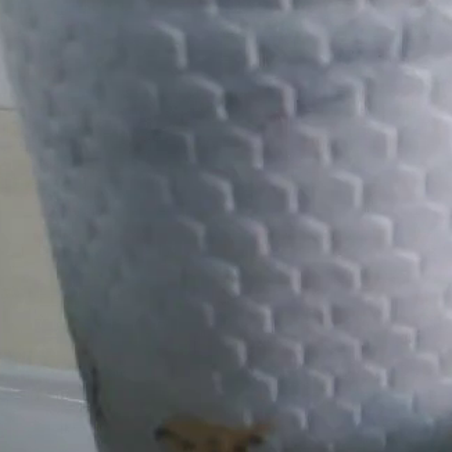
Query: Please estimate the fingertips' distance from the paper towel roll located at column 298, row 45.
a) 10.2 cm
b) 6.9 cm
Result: b
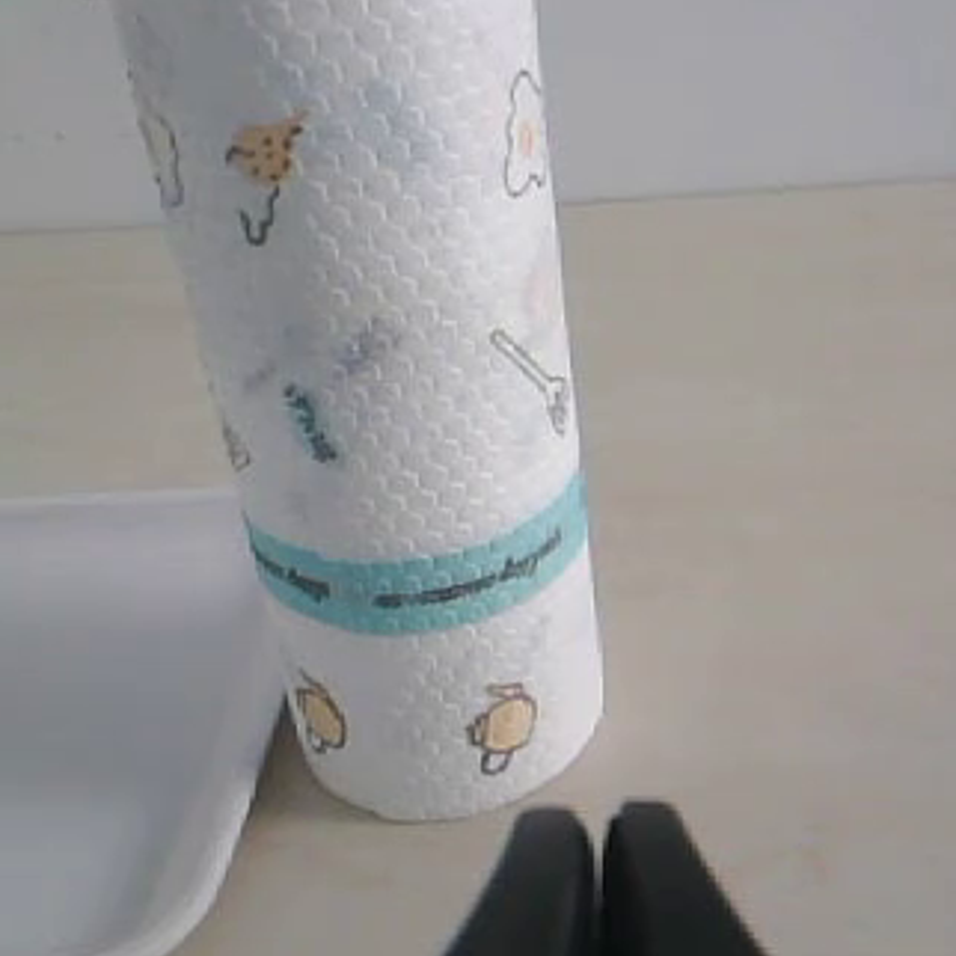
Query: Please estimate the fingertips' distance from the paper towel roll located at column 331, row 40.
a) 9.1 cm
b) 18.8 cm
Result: b
